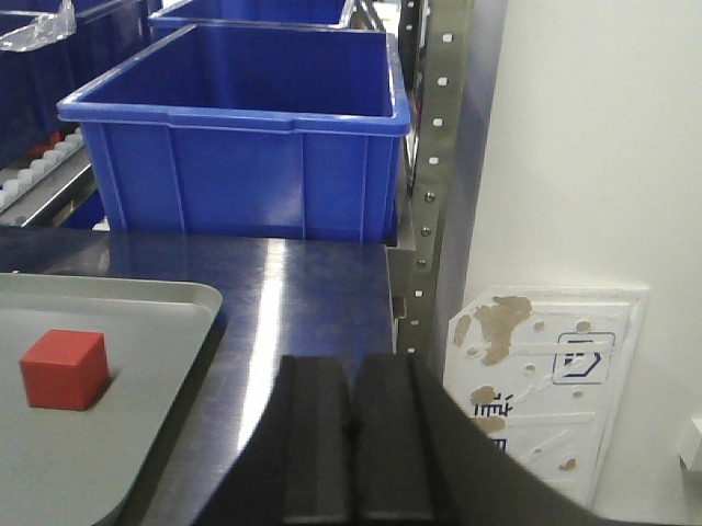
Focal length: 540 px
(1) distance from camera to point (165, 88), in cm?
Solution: Roughly 77.6cm from the viewpoint.
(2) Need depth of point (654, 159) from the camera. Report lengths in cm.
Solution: Point (654, 159) sits about 77.1cm away.
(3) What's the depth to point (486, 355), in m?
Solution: That's 0.879m.
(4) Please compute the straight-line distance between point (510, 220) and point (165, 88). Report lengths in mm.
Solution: Looks like 531mm.
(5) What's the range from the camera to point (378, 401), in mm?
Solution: Its depth is about 97mm.
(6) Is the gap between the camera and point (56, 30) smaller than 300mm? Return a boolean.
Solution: false
